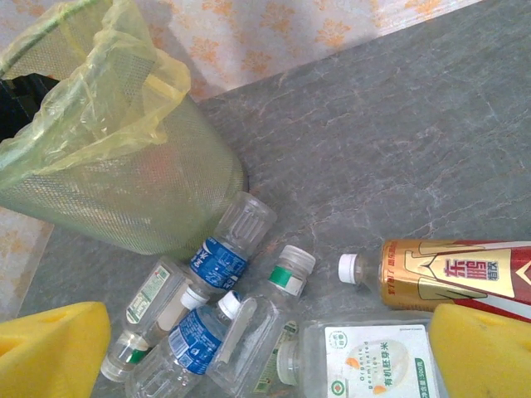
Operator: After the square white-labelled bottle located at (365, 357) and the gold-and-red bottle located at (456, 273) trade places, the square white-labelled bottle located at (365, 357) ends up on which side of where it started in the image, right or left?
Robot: right
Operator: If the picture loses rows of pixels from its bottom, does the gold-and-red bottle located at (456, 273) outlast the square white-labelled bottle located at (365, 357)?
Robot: yes
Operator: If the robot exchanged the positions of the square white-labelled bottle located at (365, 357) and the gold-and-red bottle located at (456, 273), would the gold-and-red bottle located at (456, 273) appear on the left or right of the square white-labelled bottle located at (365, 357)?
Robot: left
